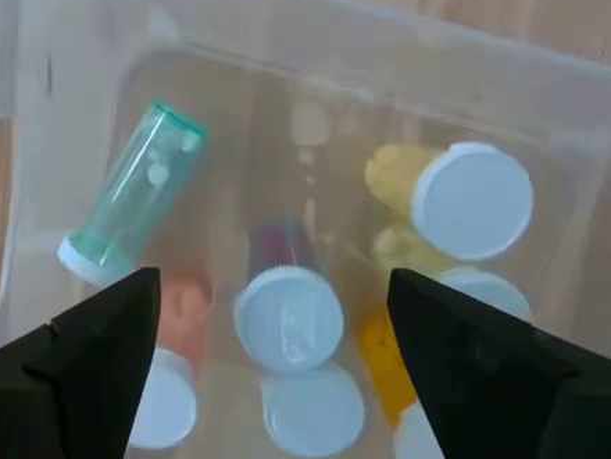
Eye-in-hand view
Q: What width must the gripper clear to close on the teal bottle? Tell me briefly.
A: Roughly 25 mm.
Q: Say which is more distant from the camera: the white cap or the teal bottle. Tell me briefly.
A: My answer is the teal bottle.
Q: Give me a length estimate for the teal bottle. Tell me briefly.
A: It's 63 mm long.
